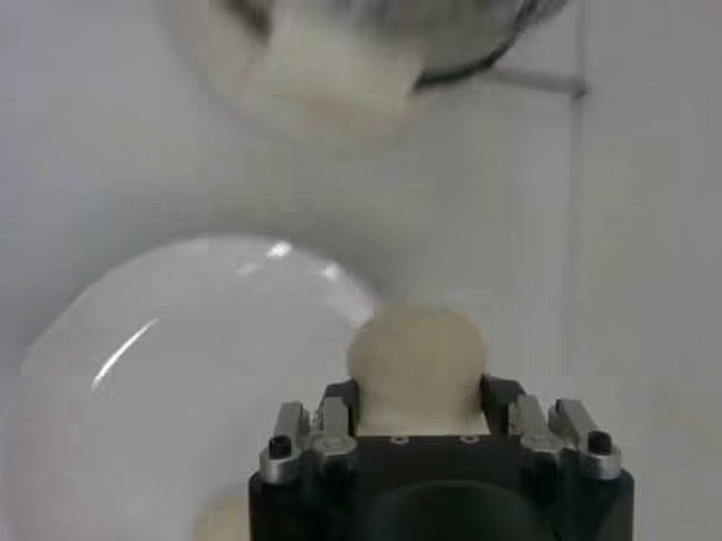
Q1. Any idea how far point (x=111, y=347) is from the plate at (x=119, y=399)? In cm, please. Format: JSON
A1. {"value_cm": 4.0}

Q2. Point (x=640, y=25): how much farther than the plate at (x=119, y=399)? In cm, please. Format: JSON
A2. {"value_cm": 13.4}

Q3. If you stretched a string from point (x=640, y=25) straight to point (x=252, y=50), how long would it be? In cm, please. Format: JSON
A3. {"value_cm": 45.2}

